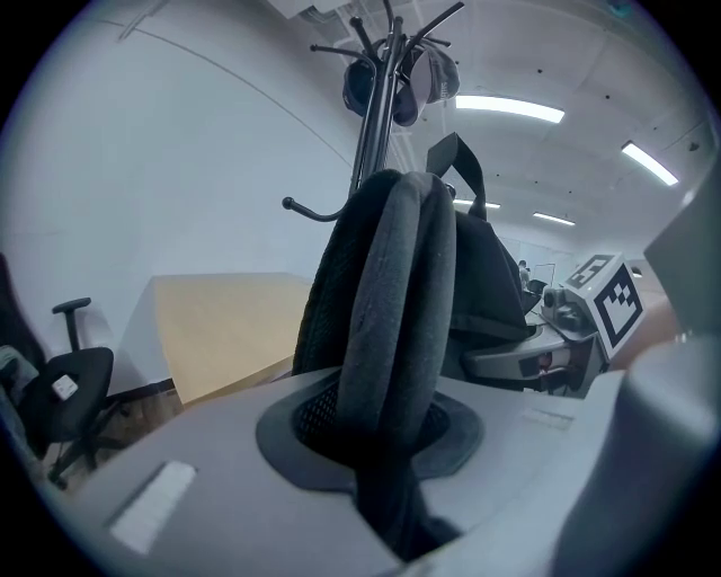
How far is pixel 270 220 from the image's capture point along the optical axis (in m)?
1.177

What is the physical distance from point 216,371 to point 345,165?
2.226m

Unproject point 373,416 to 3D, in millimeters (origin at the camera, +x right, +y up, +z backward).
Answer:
(5, -62, -68)

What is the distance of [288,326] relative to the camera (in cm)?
46.7

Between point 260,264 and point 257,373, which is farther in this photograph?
point 260,264

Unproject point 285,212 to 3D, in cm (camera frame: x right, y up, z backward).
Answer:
(-63.1, 60.4, -127.7)

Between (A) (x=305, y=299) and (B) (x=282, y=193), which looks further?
(B) (x=282, y=193)

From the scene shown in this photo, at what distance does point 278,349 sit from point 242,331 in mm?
127

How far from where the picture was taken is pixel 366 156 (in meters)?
0.230

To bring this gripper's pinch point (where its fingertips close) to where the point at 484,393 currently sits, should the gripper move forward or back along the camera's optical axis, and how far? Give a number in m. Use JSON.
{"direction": "back", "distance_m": 0.049}

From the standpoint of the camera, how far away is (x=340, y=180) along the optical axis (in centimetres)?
179.3

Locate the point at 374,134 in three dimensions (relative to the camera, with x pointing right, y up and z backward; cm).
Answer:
(2.1, 24.6, -22.3)

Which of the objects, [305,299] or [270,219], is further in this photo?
[270,219]

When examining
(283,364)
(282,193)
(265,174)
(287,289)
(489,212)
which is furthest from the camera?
(489,212)

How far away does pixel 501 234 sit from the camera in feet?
13.398

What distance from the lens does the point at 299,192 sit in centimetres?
134.2

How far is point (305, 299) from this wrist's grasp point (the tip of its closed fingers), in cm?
69.7

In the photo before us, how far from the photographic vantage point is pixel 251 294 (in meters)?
0.672

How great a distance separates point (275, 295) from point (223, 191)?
791 mm

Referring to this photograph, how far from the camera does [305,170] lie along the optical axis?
1.330 metres

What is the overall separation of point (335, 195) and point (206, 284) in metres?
1.582

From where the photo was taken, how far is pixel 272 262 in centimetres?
128.3

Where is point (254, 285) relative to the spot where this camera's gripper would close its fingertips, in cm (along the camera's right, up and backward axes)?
(-58.5, 5.0, -71.1)

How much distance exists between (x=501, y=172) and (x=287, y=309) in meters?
5.079

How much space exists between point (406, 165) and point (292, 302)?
2.916 metres

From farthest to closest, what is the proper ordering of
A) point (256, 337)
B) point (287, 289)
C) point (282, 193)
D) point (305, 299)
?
point (282, 193) → point (287, 289) → point (305, 299) → point (256, 337)

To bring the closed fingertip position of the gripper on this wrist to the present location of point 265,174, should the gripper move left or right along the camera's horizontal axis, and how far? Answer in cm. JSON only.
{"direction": "left", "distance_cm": 71.3}
